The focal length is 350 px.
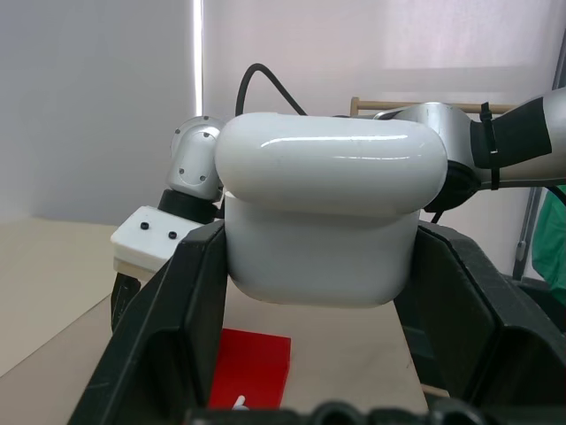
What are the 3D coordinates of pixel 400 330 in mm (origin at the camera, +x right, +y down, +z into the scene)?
(135, 135, 401)

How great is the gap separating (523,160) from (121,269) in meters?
0.310

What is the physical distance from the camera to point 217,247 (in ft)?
0.281

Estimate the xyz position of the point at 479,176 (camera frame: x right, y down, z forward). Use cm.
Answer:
(16.0, -3.0, 28.1)

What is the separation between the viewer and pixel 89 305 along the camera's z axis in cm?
43.9

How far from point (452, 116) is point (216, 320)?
0.264m

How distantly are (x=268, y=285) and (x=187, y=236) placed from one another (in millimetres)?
24

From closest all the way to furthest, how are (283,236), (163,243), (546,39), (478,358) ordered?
(478,358) < (283,236) < (163,243) < (546,39)

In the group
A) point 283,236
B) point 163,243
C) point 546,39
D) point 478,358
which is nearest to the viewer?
point 478,358

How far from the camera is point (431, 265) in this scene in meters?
0.084

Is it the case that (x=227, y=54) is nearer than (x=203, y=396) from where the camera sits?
No

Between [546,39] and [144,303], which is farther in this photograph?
[546,39]

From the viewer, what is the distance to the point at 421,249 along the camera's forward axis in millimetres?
90

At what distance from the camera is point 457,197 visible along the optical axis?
297mm

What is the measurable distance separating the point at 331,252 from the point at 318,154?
0.027 meters

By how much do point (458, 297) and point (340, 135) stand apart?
41 mm

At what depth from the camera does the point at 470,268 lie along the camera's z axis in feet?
0.225

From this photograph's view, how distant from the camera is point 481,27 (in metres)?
0.920

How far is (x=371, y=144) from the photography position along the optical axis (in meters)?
0.074

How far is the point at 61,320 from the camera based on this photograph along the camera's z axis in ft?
1.314

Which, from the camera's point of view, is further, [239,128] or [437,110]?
[437,110]

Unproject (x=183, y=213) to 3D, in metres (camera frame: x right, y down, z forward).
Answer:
(-0.080, 0.000, 0.280)
